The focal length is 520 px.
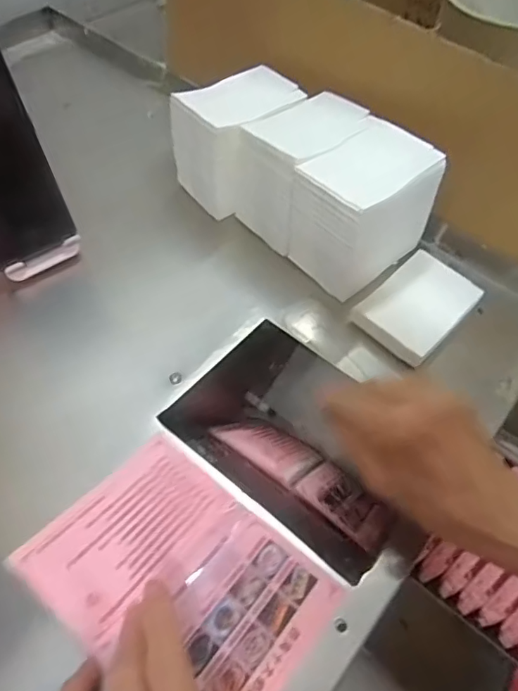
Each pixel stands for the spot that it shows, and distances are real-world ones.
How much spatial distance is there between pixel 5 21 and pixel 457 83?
55.0 centimetres

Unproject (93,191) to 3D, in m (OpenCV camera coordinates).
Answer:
(-0.162, -0.151, 0.510)

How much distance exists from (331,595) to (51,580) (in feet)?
0.54

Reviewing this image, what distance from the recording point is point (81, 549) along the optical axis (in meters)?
0.32

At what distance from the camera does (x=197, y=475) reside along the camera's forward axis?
0.35m

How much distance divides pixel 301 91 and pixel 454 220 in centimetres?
17.7

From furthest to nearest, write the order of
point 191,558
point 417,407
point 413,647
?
1. point 413,647
2. point 191,558
3. point 417,407

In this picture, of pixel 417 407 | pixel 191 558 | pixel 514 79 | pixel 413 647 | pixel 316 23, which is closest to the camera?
pixel 417 407

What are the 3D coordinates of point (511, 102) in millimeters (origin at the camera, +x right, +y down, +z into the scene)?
(182, -176, 378)

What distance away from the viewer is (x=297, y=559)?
0.32m

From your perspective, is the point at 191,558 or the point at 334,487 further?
the point at 334,487

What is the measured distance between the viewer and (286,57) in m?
0.50

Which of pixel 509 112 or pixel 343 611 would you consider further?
pixel 509 112

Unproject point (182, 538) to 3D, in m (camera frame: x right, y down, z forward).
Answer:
(-0.048, 0.122, 0.330)

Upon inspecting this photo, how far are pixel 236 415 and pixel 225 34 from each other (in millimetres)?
385

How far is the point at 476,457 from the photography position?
11.63 inches

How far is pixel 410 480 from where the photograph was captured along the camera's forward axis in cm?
29.3

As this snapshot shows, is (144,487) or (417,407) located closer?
(417,407)

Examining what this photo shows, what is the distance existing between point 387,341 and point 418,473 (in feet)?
0.48

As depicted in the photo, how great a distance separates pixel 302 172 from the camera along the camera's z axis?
15.25 inches

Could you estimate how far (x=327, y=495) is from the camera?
0.43m

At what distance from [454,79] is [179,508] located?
1.207 feet

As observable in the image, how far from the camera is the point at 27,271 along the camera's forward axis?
1.448 feet
